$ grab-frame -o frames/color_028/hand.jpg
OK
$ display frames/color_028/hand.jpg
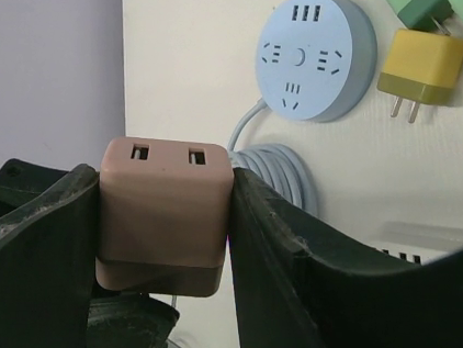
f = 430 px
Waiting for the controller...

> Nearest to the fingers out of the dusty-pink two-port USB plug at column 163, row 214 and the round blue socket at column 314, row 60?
The dusty-pink two-port USB plug
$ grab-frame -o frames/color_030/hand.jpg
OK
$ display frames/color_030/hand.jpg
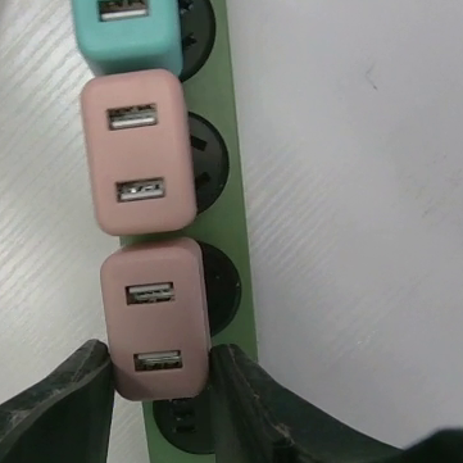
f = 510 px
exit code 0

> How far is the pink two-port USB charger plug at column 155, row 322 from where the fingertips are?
About 0.019 meters
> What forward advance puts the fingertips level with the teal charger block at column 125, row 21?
About 0.043 meters
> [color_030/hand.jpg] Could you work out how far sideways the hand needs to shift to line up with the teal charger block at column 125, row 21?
0.008 meters to the left
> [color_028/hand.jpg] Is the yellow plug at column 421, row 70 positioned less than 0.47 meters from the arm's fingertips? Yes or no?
Yes
